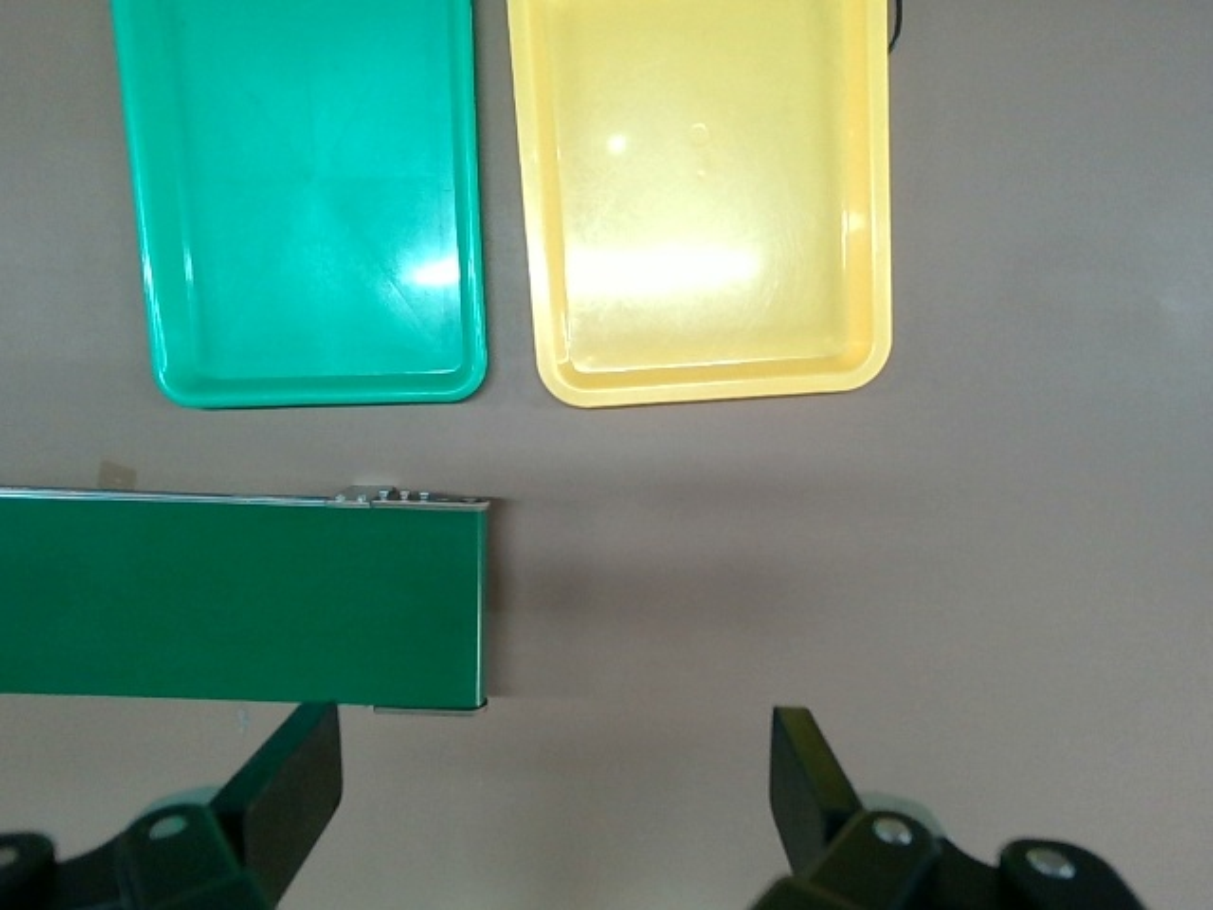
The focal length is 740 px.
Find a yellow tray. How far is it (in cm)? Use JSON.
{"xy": [700, 188], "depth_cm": 55.3}
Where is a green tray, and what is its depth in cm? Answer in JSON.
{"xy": [306, 188], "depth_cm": 55.3}
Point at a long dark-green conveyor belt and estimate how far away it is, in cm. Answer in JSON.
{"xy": [230, 596], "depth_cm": 52.5}
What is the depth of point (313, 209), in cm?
55.5
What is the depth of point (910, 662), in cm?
60.4
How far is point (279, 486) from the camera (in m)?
0.584
